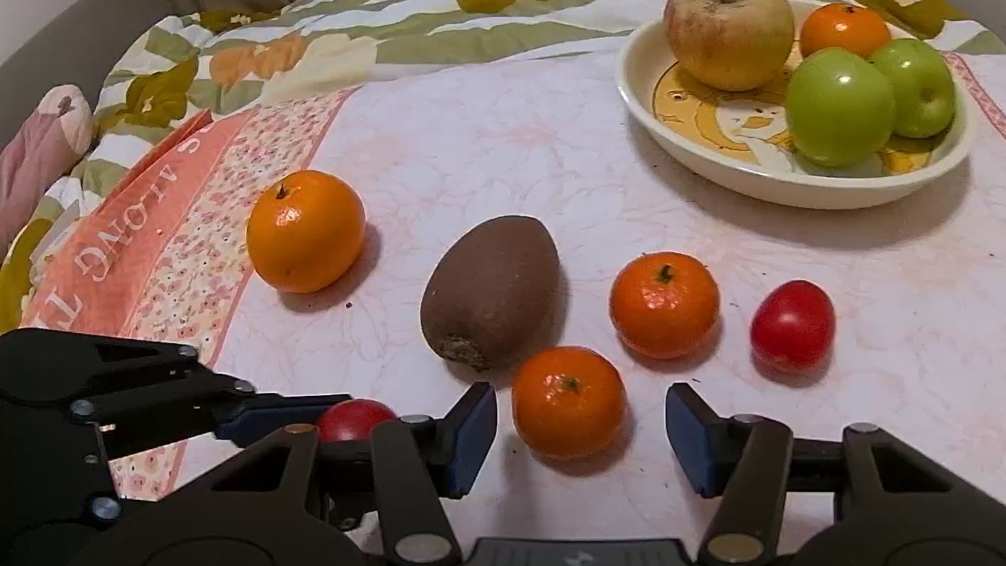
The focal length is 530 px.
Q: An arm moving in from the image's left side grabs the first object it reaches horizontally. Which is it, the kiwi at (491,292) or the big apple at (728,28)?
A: the kiwi
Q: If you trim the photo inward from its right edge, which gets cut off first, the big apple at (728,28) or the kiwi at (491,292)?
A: the big apple
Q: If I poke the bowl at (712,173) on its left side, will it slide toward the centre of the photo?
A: no
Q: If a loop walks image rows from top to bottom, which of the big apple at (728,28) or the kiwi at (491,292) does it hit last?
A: the kiwi
